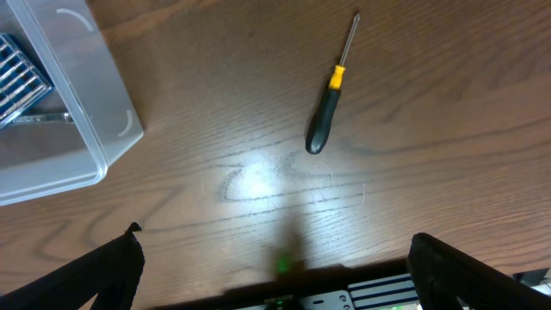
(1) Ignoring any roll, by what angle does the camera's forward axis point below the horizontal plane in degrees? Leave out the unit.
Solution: 66
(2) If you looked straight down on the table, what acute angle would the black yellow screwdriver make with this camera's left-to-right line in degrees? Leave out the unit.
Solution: 75
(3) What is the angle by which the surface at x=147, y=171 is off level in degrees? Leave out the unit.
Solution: 0
